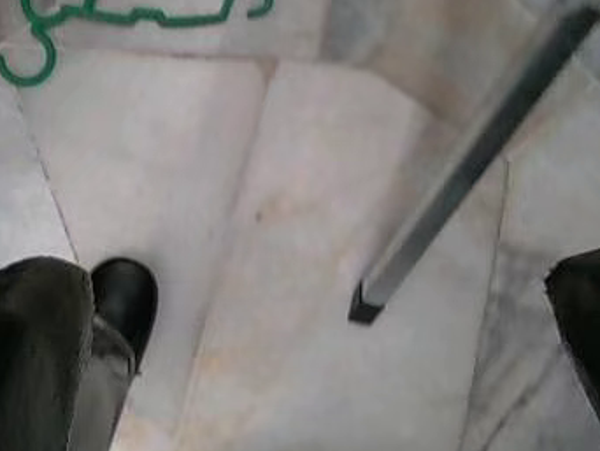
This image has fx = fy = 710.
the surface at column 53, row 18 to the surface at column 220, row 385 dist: 36.1 cm
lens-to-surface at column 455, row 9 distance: 67.1 cm
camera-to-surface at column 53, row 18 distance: 60.5 cm
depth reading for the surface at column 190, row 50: 62.8 cm
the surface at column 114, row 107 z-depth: 61.8 cm
